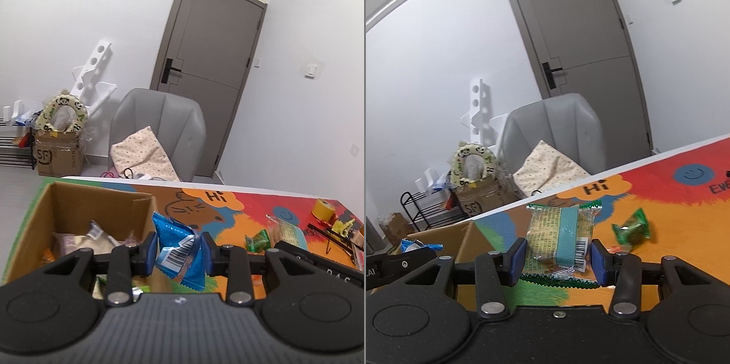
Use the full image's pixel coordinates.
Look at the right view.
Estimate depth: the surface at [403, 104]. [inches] 67.9
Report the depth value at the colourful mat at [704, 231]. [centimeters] 27.4
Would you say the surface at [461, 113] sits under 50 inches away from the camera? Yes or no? No.
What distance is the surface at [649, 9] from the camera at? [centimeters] 105.8
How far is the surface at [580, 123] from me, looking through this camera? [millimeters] 994
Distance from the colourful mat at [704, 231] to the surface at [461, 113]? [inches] 76.7
